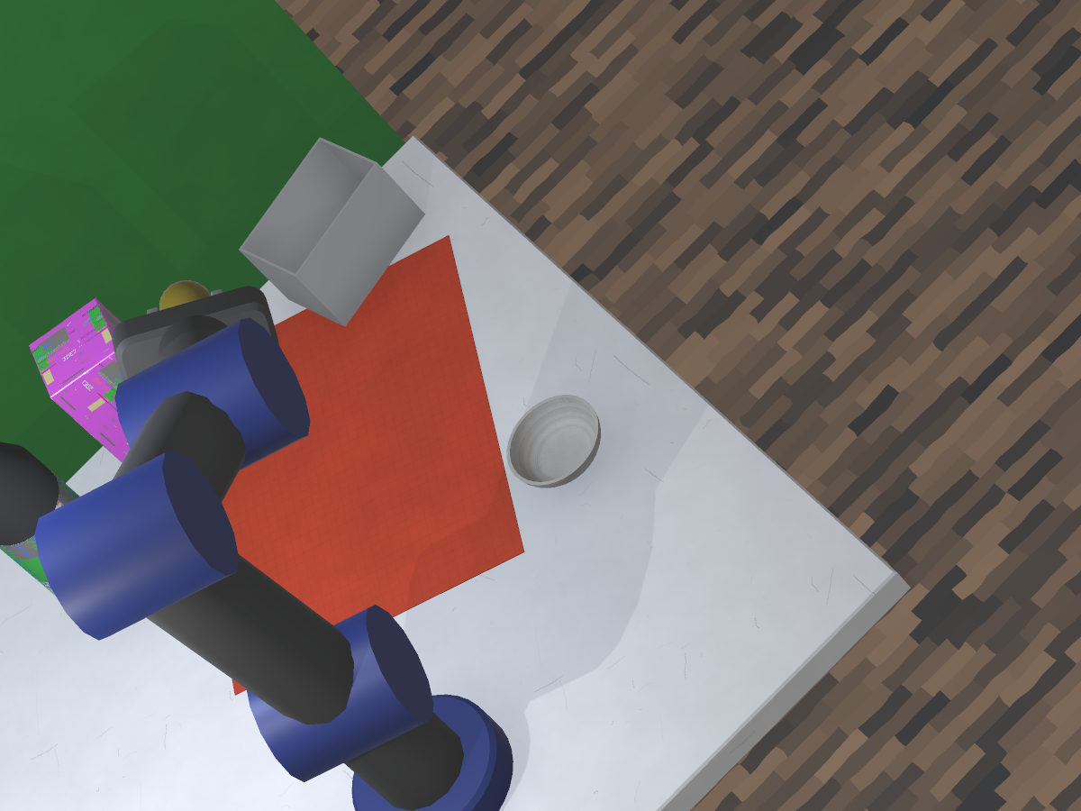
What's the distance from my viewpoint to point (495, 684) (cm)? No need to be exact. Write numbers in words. three hundred seventy-one centimetres
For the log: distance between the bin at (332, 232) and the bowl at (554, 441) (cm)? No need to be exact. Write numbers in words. twenty-nine centimetres
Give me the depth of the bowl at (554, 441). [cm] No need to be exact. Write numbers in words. three hundred eighty centimetres
